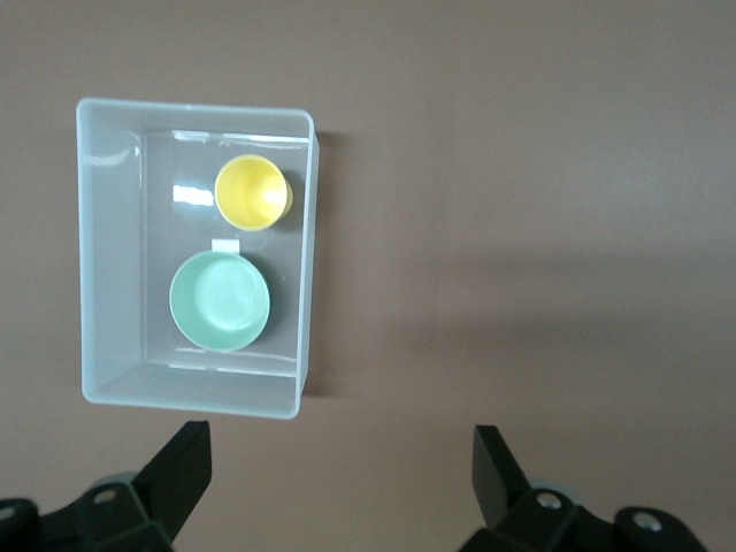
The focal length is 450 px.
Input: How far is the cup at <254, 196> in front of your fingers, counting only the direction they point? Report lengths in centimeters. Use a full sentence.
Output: The axial distance from the jaws to the cup at <254, 196> is 39.3 centimeters.
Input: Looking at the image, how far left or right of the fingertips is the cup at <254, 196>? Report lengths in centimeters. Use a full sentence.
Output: Centering the tool tip on the cup at <254, 196> calls for a sideways translation of 13.3 centimeters to the left.
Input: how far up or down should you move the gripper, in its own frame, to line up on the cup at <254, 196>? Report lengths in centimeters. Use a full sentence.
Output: To line the gripper up with the cup at <254, 196> in its own frame, it must move 13.2 centimeters up.
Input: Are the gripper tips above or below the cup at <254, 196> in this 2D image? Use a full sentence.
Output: In the 2D image, the gripper tips are below the cup at <254, 196>.
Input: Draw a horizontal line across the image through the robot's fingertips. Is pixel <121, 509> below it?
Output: Yes.
